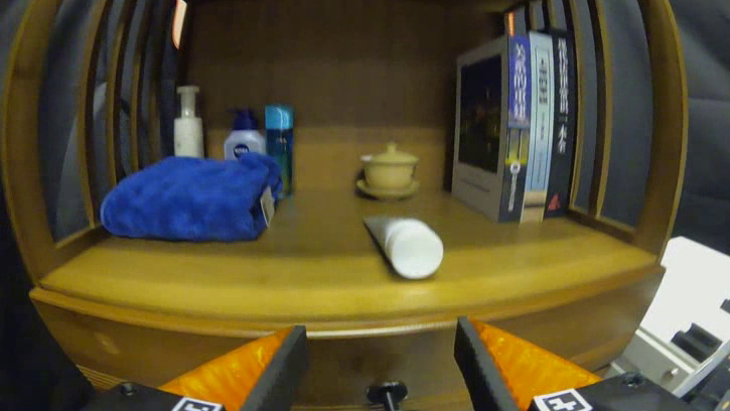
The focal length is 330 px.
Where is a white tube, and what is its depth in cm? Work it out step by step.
Pixel: (405, 245)
Opposite edges: (385, 254), (427, 226)
Size in pixels = sqrt((427 - 385)**2 + (254 - 226)**2) = 50 px
Real size ~ 3.6 cm
Depth = focal length * real size / size in pixels = 330 * 3.6 / 50 = 23.8 cm
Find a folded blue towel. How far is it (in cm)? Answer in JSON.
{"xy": [191, 197], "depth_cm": 27.4}
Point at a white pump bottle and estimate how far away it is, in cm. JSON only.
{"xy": [188, 122], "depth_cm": 42.0}
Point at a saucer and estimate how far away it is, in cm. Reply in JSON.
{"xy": [389, 193], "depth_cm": 45.5}
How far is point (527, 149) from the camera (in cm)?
34.8
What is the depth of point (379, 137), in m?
0.531
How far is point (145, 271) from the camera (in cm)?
21.6
